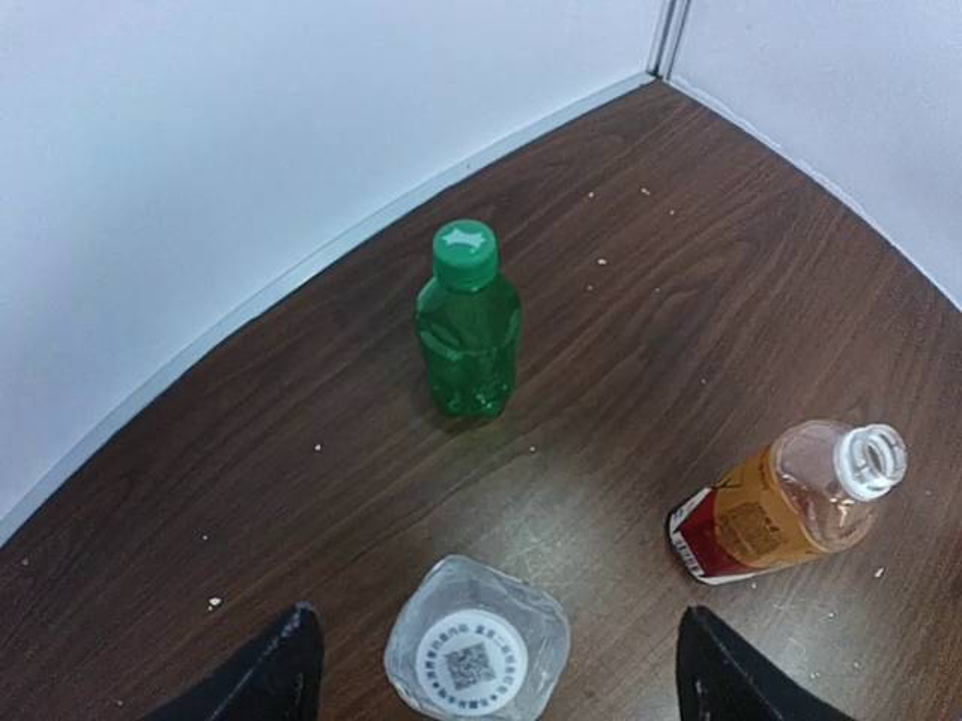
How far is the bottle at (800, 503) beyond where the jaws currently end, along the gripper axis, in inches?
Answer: 3.7 in.
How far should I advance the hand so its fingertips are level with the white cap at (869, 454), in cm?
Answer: 7.9 cm.
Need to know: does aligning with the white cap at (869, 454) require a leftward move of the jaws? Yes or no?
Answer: No.
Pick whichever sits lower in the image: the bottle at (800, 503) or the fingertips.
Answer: The fingertips.
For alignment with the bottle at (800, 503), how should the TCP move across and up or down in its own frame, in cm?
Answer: Right by 13.6 cm; down by 4.6 cm.
